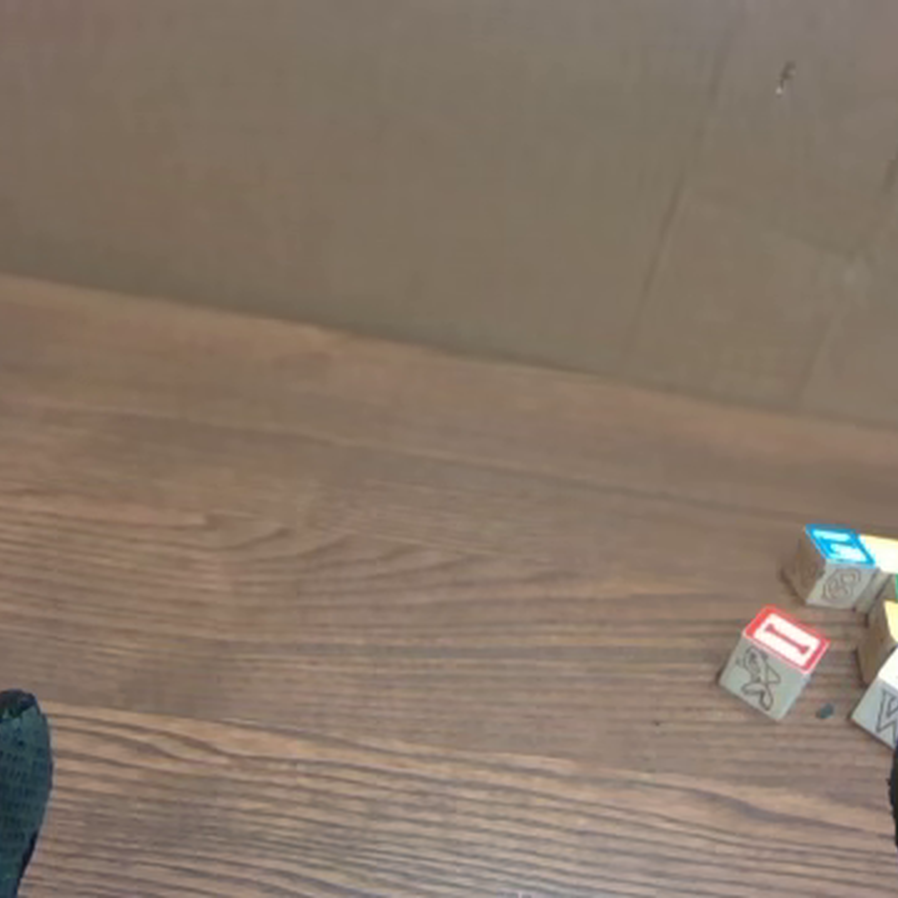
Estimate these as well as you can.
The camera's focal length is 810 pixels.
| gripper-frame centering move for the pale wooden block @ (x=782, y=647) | right by 13.6 centimetres / down by 15.2 centimetres |
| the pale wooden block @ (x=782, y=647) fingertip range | 28.5 centimetres |
